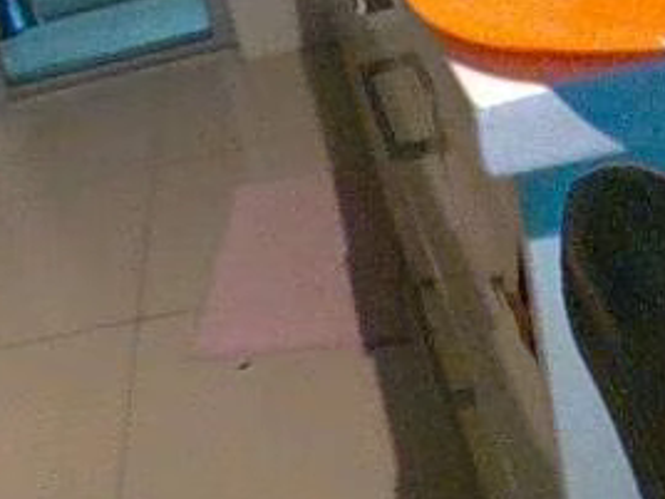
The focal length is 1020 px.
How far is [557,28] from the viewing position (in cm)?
41.0

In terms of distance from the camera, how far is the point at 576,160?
416 millimetres

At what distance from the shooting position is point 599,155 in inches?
16.56

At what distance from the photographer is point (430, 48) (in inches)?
19.19

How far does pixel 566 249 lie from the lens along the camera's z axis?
110 millimetres

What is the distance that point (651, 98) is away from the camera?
0.404m

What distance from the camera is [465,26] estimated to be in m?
0.432

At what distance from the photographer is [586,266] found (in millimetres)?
104
